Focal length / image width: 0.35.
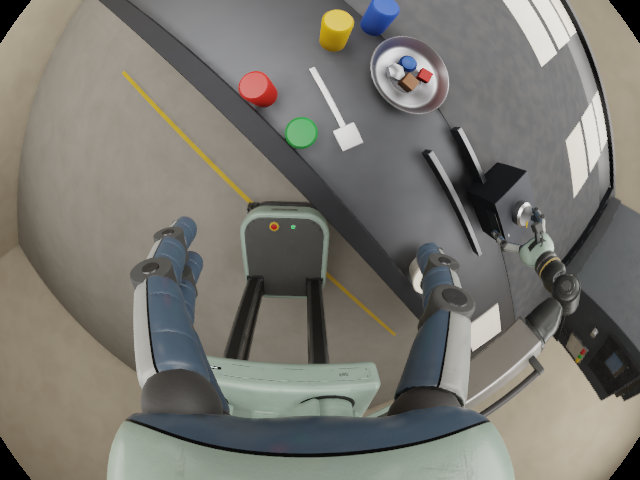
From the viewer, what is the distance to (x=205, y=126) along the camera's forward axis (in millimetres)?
1124

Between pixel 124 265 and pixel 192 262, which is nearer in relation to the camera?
pixel 192 262

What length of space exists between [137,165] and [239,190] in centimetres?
83.4

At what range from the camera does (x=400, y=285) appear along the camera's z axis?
1.896 ft

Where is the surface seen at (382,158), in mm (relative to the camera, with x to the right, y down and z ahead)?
(138, -180, 465)

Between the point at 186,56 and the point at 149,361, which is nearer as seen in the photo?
the point at 149,361

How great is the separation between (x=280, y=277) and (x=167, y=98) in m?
1.367

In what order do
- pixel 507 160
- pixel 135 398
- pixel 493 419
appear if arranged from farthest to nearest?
pixel 135 398 → pixel 493 419 → pixel 507 160

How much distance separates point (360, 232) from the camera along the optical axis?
50.3cm

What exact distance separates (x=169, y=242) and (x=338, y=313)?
182.7 centimetres

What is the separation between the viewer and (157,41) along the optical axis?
27.0 centimetres

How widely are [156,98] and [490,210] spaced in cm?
178.4

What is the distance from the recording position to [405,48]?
337 millimetres

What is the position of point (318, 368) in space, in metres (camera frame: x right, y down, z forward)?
(-0.004, 0.318, 0.498)

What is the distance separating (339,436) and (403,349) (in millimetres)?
2530

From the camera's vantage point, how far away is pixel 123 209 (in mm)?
1294

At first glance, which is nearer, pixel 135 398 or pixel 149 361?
pixel 149 361

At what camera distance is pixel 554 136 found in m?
0.409

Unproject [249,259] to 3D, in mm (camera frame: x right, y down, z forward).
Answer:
(-396, 110, 1228)

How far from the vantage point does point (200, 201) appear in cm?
132.8

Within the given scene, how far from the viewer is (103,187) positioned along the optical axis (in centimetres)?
119.4

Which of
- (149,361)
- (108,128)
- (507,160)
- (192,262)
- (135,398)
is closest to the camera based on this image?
(149,361)

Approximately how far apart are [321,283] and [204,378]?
125.8 centimetres
